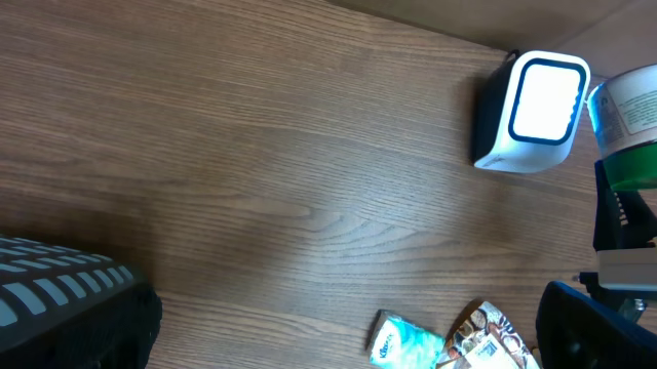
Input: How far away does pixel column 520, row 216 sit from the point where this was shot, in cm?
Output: Roughly 41.8 centimeters.
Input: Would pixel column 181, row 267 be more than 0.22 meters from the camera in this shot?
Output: Yep
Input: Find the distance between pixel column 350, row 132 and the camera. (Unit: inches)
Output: I'd estimate 15.9 inches.
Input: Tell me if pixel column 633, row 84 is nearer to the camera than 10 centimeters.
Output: Nope
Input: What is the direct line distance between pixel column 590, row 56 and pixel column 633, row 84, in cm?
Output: That's roughly 21.1 centimeters.
